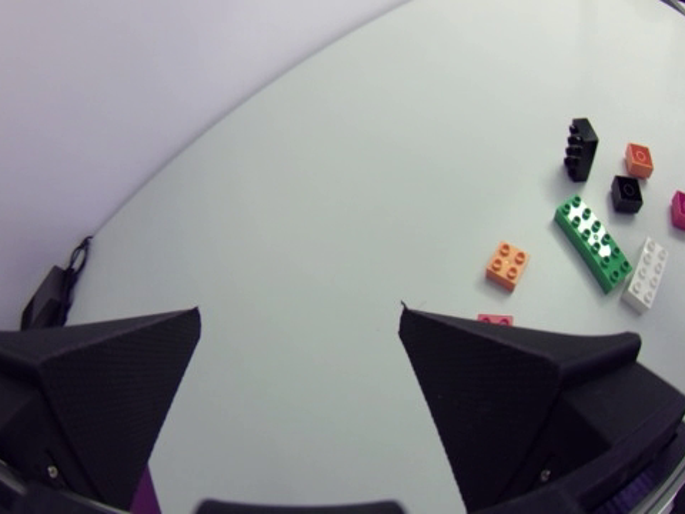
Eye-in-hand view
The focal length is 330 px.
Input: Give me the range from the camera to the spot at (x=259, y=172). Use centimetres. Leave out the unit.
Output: 47.0
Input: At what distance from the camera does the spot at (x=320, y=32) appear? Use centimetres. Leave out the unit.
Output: 56.9
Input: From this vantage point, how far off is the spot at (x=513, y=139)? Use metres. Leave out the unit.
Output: 0.329
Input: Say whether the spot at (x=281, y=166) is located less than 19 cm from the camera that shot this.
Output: No
